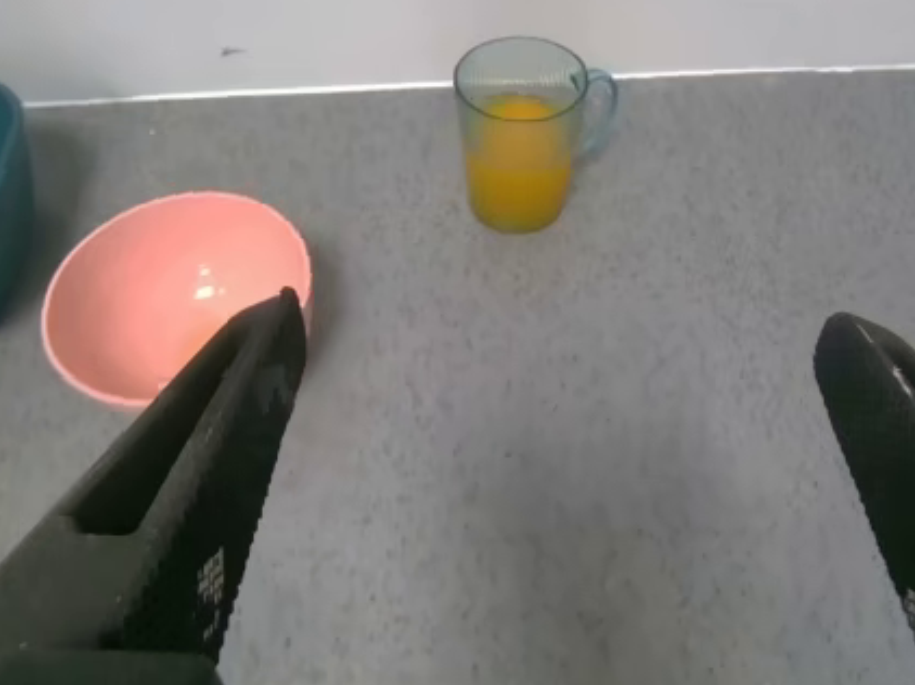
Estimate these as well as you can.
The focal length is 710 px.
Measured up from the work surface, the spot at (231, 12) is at 71 mm.
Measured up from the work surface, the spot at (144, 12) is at 74 mm.
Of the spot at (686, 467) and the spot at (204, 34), the spot at (204, 34) is higher.
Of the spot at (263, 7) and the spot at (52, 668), the spot at (52, 668) is higher.
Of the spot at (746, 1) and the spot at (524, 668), the spot at (524, 668) is lower.
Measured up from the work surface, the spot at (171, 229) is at 57 mm.
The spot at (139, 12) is 75 mm above the work surface.
